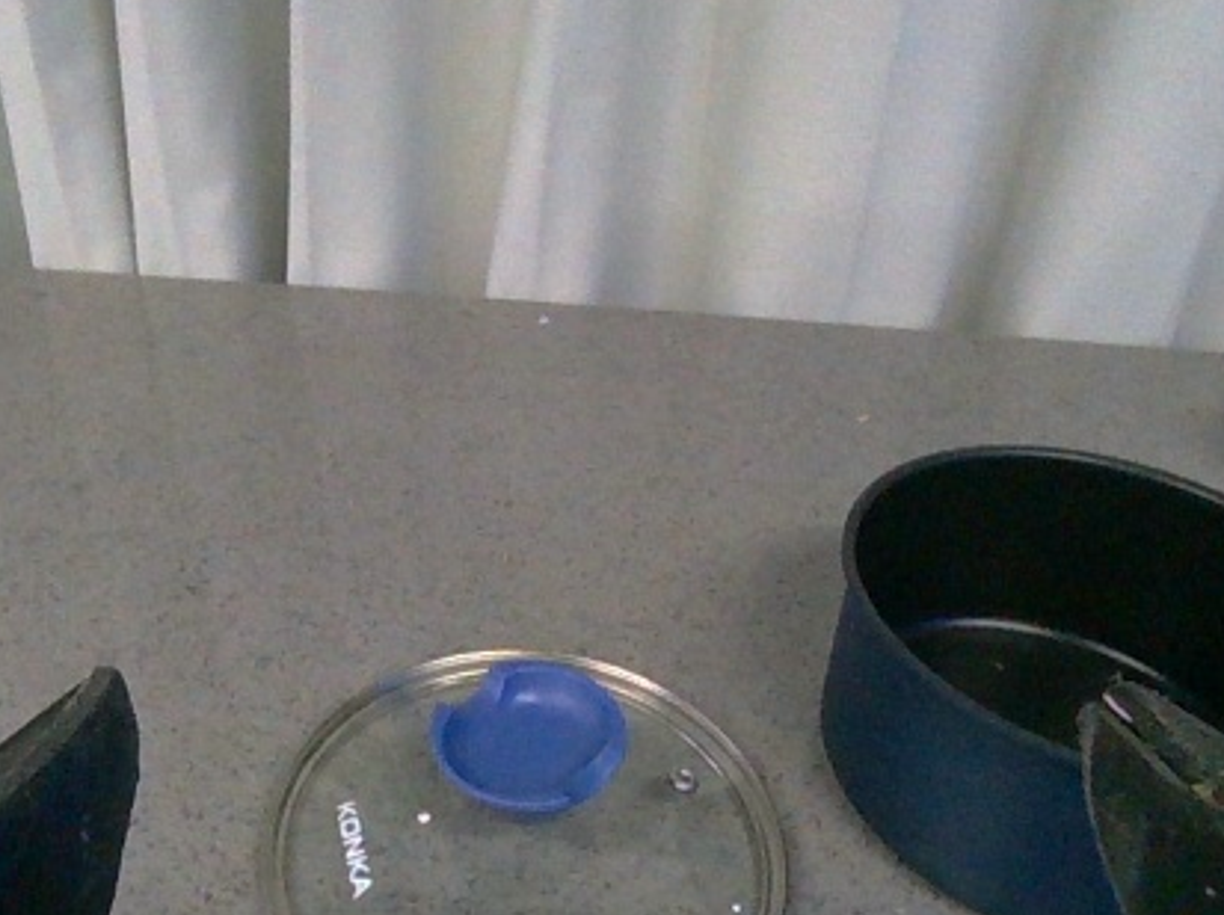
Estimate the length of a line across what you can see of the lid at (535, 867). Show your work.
Real size ~ 16.5 cm
Edges: (265, 867), (783, 867)
Size in pixels = 783 - 265 = 518 px
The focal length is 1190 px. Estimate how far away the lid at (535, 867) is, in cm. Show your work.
Depth = focal length * real size / size in pixels = 1190 * 16.5 / 518 = 37.9 cm
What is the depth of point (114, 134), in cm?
73.0
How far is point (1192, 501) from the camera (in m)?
0.422
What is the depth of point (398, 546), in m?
0.530
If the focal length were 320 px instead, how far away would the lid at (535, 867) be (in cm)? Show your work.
Depth = focal length * real size / size in pixels = 320 * 16.5 / 518 = 10.2 cm
